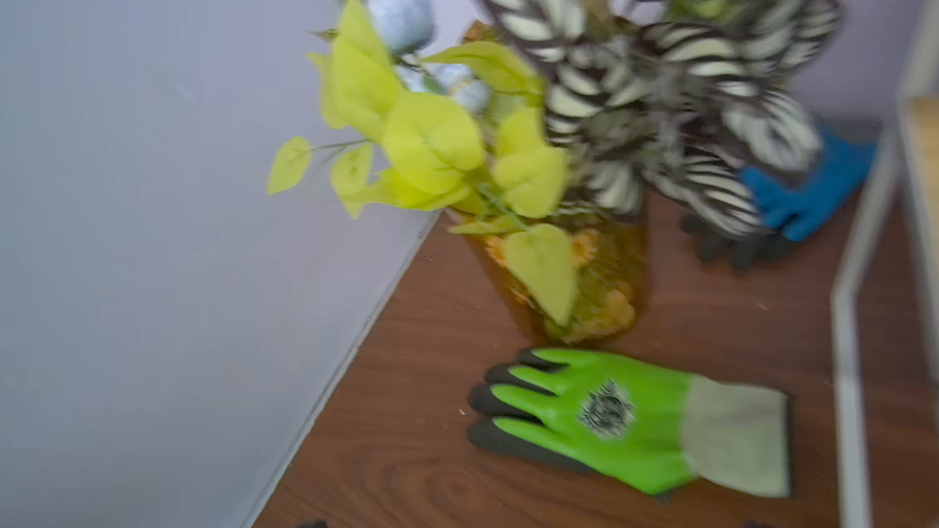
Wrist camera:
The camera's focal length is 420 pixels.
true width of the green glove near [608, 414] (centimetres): 8.5
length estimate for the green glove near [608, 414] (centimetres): 22.9
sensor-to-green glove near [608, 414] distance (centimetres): 32.2
